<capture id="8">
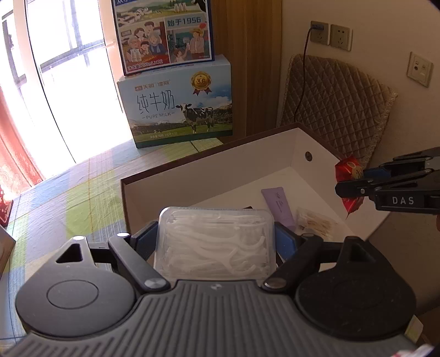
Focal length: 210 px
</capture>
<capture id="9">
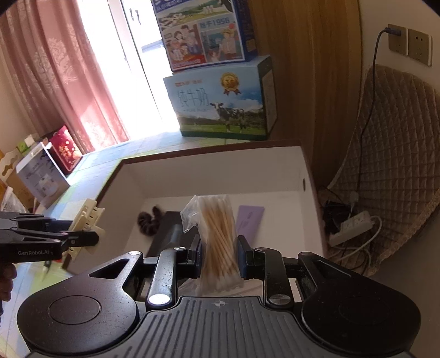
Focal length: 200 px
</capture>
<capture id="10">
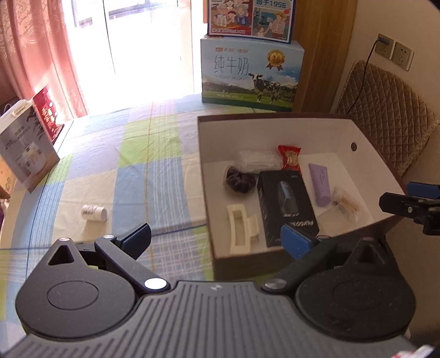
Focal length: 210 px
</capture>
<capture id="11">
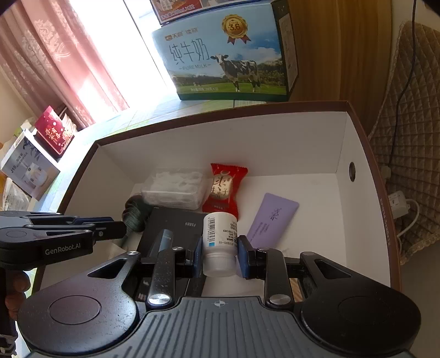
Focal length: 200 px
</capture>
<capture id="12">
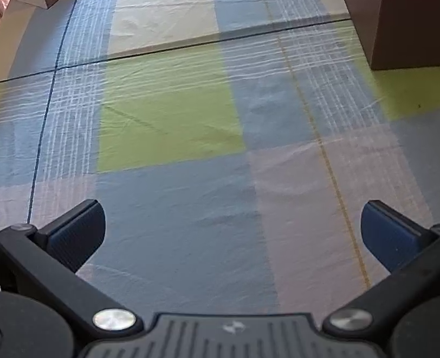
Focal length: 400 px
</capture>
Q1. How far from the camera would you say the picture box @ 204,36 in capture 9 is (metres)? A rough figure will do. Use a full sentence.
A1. The picture box @ 204,36 in capture 9 has a depth from the camera of 0.38m.

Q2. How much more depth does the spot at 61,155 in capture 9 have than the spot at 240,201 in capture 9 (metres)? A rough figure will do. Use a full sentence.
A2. Relative to the spot at 240,201 in capture 9, the spot at 61,155 in capture 9 is further back by 0.21m.

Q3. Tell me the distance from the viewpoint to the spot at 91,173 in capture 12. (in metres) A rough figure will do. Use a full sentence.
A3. The range from the camera to the spot at 91,173 in capture 12 is 0.38m.

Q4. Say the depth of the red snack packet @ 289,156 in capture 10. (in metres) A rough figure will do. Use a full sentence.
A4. The red snack packet @ 289,156 in capture 10 has a depth from the camera of 0.39m.

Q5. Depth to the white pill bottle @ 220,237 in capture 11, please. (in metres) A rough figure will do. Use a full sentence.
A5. From where the picture was taken, the white pill bottle @ 220,237 in capture 11 is about 0.12m away.

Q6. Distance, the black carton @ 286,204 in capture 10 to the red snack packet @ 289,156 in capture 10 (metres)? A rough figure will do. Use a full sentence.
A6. Taking depth into account, the black carton @ 286,204 in capture 10 and the red snack packet @ 289,156 in capture 10 are 0.13m apart.

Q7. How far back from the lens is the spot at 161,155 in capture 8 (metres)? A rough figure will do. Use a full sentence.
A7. The distance between the lens and the spot at 161,155 in capture 8 is 0.51m.

